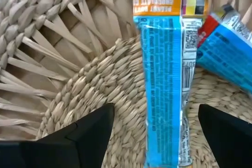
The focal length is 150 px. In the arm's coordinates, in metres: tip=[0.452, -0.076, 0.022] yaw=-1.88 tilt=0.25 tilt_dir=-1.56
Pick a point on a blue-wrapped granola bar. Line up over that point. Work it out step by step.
Blue-wrapped granola bar: pixel (163, 93)
Spot straight below the gripper: (159, 111)
Error right in the picture ≈ 0.001 m
Error up in the picture ≈ 0.014 m
Picture right, in the arm's axes = (cos(yaw), sin(yaw)) = (cos(-1.88), sin(-1.88)) = (-0.304, -0.953)
Picture up, in the arm's axes = (-sin(yaw), cos(yaw)) = (0.953, -0.304)
Move = error right · picture right + error up · picture up = 0.001 · (-0.304, -0.953) + 0.014 · (0.953, -0.304) = (0.013, -0.005) m
Goal = tip + move = (0.452, -0.076) + (0.013, -0.005) = (0.465, -0.081) m
Length of the move = √(0.013² + (-0.005)²) = 0.014 m
Lined up already (within 0.02 m)? 0.014 < 0.02, so yes
